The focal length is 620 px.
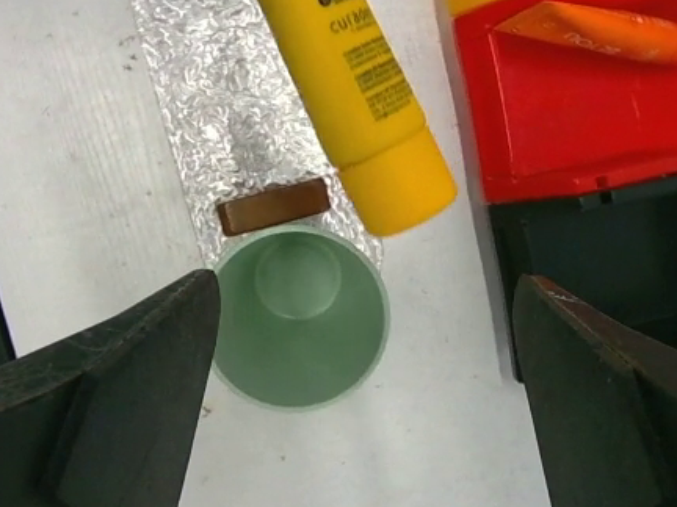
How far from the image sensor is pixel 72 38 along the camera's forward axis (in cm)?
39.2

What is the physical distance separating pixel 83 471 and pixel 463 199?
36.1cm

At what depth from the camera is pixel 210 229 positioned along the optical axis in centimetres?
41.0

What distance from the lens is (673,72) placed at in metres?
0.415

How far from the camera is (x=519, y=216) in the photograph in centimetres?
37.7

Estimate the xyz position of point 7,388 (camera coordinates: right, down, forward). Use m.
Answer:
(-0.042, 0.017, 0.082)

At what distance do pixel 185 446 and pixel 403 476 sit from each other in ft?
1.109

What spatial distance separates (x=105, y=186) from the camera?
404 millimetres

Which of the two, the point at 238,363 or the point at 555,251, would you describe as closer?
the point at 238,363

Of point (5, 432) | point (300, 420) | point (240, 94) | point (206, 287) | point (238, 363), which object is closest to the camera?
point (5, 432)

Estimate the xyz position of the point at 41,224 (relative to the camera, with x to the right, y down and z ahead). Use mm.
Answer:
(-190, -19, 405)

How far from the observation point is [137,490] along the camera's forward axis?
105 mm

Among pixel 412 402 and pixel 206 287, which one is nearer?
pixel 206 287

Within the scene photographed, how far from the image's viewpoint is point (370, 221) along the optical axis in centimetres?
16.7

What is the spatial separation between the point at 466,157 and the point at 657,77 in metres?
0.150

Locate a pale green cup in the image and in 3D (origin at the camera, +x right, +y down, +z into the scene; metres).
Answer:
(298, 316), at (-0.026, 0.042, 0.416)

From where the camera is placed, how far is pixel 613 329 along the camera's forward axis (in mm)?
105

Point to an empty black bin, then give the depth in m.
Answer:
(662, 252), 0.430 m

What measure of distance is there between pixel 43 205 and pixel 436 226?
257mm
